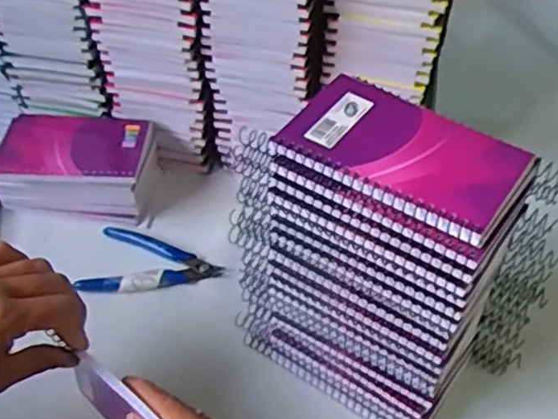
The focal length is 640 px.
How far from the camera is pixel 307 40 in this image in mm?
517

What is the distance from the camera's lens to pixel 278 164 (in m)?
0.375

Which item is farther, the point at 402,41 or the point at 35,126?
the point at 35,126

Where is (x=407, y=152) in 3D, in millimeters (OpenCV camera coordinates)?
(73, -32, 363)

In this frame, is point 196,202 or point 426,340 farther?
point 196,202

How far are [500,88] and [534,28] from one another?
0.596ft

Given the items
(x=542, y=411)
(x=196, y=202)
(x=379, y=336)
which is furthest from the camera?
(x=196, y=202)

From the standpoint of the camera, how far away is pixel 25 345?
41.5 cm

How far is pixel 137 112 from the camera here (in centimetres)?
60.5

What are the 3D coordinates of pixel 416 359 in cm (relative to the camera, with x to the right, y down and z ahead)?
(8.6, 9.4, 40.1)

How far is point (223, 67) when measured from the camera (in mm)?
554

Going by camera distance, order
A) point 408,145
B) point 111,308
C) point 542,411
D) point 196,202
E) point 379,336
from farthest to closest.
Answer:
point 196,202 > point 111,308 > point 542,411 > point 379,336 > point 408,145

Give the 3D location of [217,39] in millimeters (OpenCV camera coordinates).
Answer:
(-51, -141, 531)

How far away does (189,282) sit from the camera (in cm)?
55.7

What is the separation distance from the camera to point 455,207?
33.2cm

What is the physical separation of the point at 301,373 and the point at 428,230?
206 mm

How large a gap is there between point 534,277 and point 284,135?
19.9 cm

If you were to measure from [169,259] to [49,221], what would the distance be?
0.131 metres

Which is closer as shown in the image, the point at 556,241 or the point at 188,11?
the point at 188,11

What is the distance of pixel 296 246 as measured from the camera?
1.339ft

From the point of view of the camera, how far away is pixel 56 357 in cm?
42.2

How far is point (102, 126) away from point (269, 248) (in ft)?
0.887

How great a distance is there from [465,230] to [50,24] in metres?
0.407
